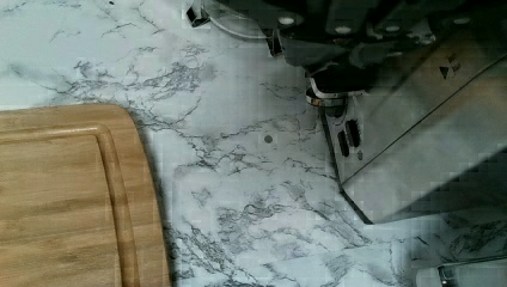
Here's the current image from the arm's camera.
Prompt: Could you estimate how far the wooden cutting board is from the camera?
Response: 22.2 cm.

